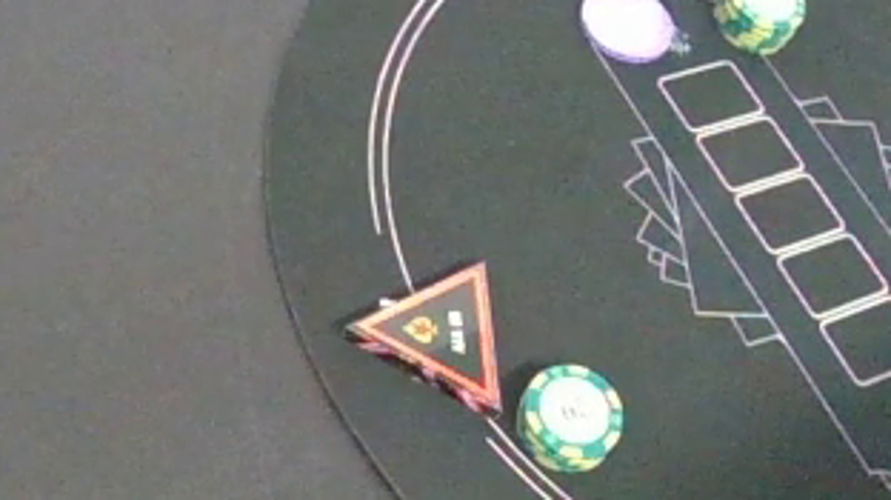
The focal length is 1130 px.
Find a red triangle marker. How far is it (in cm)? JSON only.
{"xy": [441, 332], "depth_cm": 44.6}
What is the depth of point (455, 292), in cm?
45.5
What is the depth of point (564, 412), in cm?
43.6
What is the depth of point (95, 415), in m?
0.421
